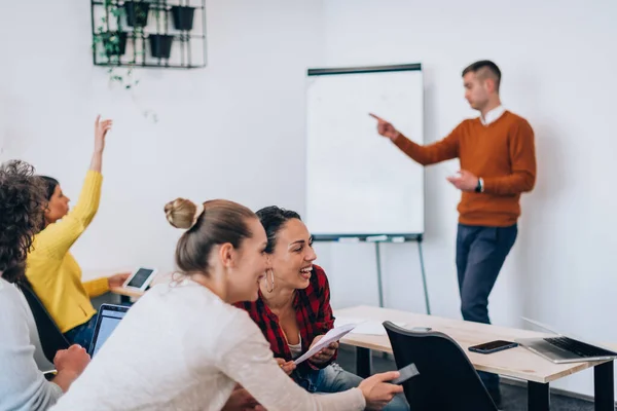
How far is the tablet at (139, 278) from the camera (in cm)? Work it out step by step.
Opposite edges: (123, 286), (155, 269)
Actual size: about 20.7 cm
Apparent size = sqrt((155 - 123)^2 + (286 - 269)^2) = 36 px
Focal length: about 740 px
Distance from the camera = focal length * actual size / apparent size = 740 * 20.7 / 36 = 425.5 cm
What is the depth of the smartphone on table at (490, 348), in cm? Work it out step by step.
Opposite edges: (471, 351), (514, 342)
Actual size: about 15.8 cm
Apparent size = sqrt((514 - 471)^2 + (351 - 342)^2) = 44 px
Distance from the camera = focal length * actual size / apparent size = 740 * 15.8 / 44 = 265.7 cm
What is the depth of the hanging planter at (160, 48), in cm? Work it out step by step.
Opposite edges: (148, 38), (173, 38)
Actual size: about 16.8 cm
Apparent size = 173 - 148 = 25 px
Distance from the camera = focal length * actual size / apparent size = 740 * 16.8 / 25 = 497.3 cm
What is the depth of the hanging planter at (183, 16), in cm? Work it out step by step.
Opposite edges: (183, 5), (183, 30)
Actual size: about 16.5 cm
Apparent size = 30 - 5 = 25 px
Distance from the camera = focal length * actual size / apparent size = 740 * 16.5 / 25 = 488.4 cm
